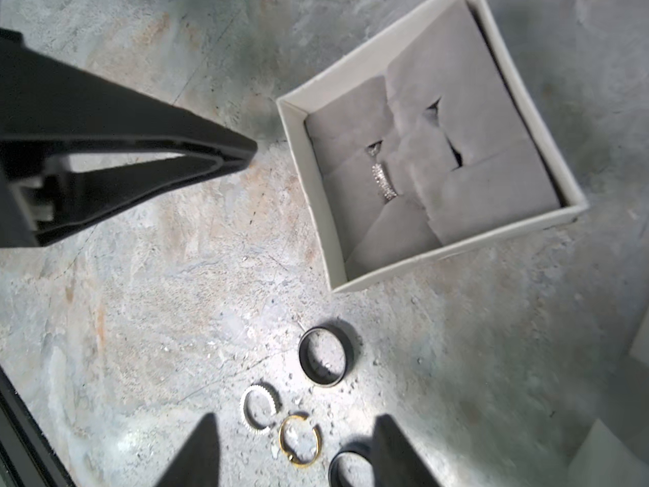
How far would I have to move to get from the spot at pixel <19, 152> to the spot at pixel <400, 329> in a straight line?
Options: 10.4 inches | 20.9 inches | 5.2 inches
5.2 inches
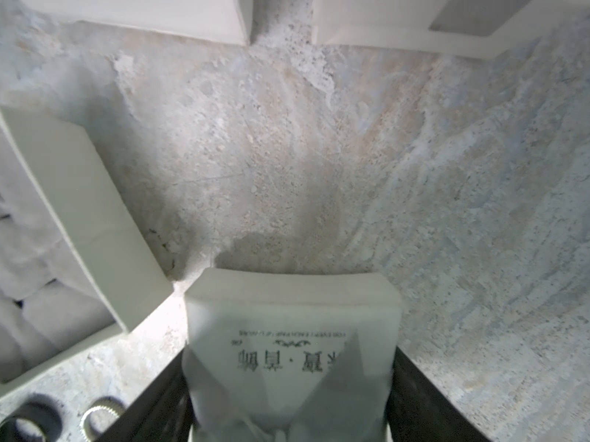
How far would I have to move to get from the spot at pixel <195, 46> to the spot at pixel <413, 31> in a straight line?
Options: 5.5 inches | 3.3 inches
3.3 inches
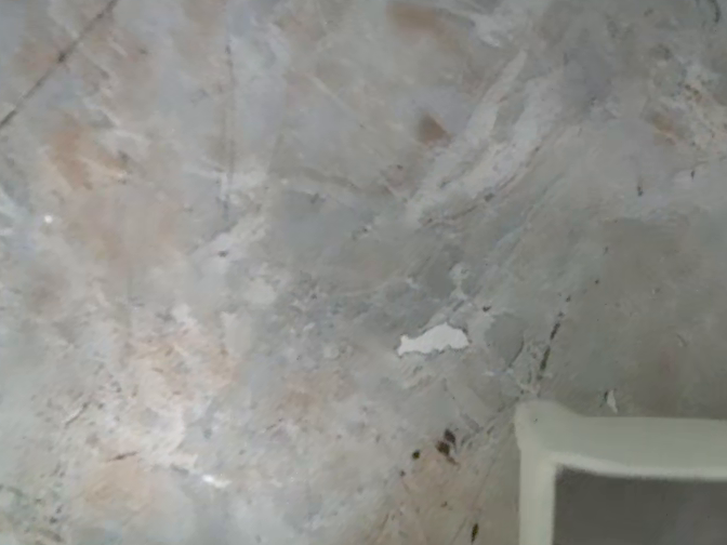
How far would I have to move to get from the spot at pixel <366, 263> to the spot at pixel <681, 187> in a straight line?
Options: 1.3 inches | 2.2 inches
2.2 inches
